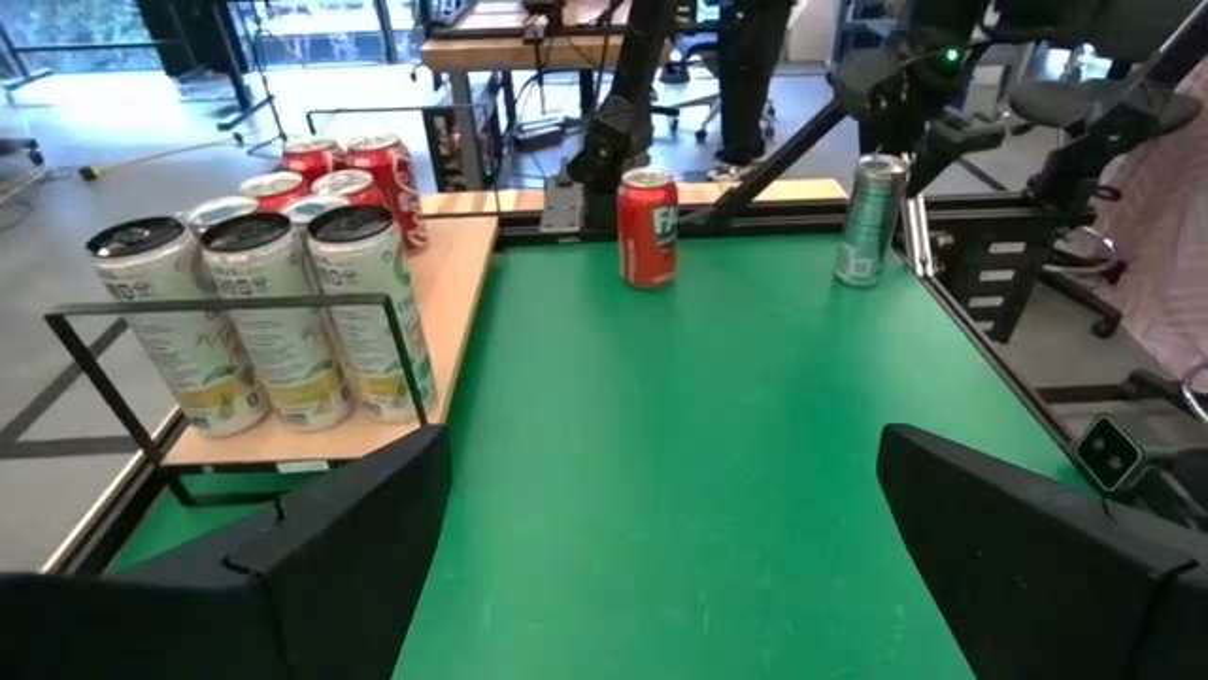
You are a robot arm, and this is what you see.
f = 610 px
From the image, the width of the red cylindrical metal soda can at (648, 197) is estimated at 6.1 centimeters.
From one end to the other, the red cylindrical metal soda can at (648, 197) is roughly 13.0 centimeters.
The distance from the camera to the red cylindrical metal soda can at (648, 197) is 63.6 centimeters.
